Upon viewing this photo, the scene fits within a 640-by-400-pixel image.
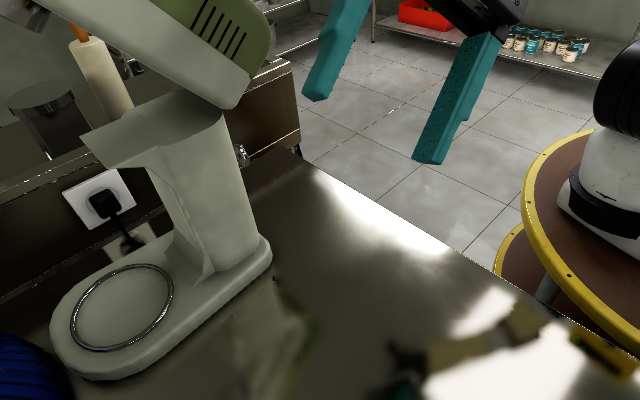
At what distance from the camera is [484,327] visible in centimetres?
46.5

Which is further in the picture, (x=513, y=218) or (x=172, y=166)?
(x=513, y=218)

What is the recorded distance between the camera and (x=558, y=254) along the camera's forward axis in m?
0.538

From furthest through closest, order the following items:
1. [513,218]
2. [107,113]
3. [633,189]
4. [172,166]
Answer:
[513,218]
[107,113]
[633,189]
[172,166]

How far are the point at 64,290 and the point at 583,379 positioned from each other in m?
0.697

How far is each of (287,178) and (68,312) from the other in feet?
1.304

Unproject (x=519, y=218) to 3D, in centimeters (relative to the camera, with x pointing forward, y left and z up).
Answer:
(176.9, -94.8, -8.8)

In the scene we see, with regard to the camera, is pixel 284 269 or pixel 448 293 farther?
pixel 284 269

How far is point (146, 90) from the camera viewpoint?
1101 mm

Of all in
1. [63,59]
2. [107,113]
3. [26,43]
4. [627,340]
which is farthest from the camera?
[63,59]

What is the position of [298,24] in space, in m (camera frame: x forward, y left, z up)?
(3.520, 0.203, 1.659)

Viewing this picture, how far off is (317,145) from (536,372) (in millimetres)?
2023

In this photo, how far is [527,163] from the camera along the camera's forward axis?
205.3cm

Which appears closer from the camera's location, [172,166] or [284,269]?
[172,166]

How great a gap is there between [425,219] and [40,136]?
5.005ft

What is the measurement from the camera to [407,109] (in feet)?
8.451

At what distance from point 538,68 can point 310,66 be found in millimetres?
1802

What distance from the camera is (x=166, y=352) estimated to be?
471 mm

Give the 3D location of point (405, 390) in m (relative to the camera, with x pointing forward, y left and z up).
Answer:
(0.419, -0.096, -0.214)

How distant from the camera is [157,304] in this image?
0.495 meters

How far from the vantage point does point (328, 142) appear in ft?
7.765

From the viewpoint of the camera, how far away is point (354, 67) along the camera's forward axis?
3.142 metres

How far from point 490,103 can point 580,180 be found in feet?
7.283
